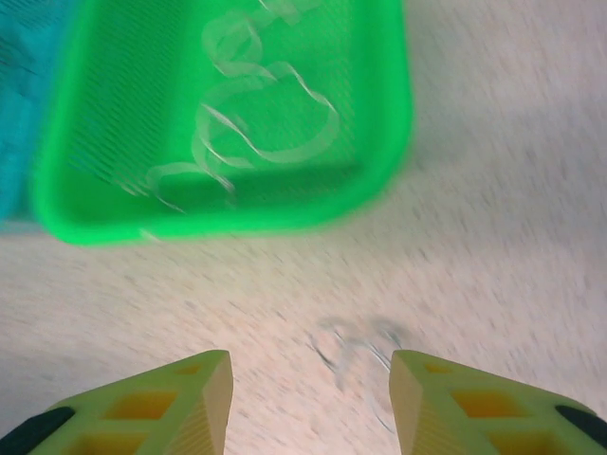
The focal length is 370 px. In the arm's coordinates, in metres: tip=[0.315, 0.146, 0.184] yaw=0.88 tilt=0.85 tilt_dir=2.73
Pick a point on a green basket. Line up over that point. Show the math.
Green basket: pixel (207, 118)
Going straight down, the gripper lands at: (386, 367)
Error right in the picture ≈ -0.151 m
Error up in the picture ≈ 0.227 m
Picture right, in the arm's axes = (cos(yaw), sin(yaw)) = (cos(0.88), sin(0.88)) = (0.637, 0.771)
Picture up, in the arm's axes = (-sin(yaw), cos(yaw)) = (-0.771, 0.637)
Move = error right × picture right + error up × picture up = -0.151 × (0.637, 0.771) + 0.227 × (-0.771, 0.637) = (-0.271, 0.028) m
New position = tip + move = (0.315, 0.146) + (-0.271, 0.028) = (0.044, 0.174) m
Length of the move = √((-0.271)² + 0.028²) = 0.272 m
Lined up already (within 0.02 m)? 0.272 ≥ 0.02, so no
